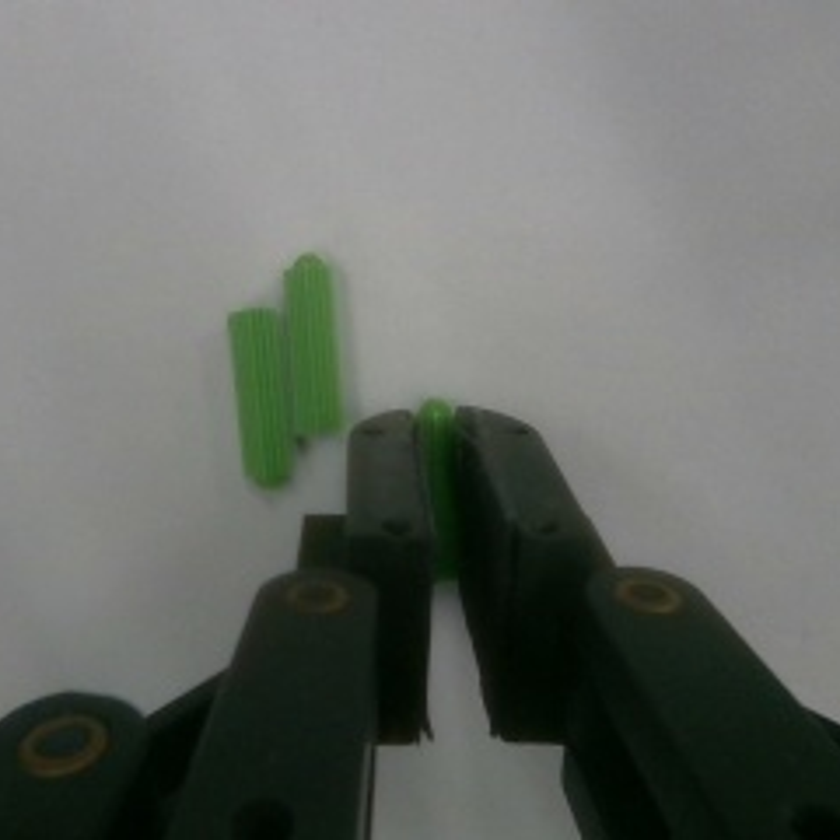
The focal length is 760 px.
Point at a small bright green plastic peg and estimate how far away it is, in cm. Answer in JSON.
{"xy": [257, 330], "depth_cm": 11.1}
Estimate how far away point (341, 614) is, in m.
0.064
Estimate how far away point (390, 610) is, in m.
0.071
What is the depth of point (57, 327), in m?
0.115
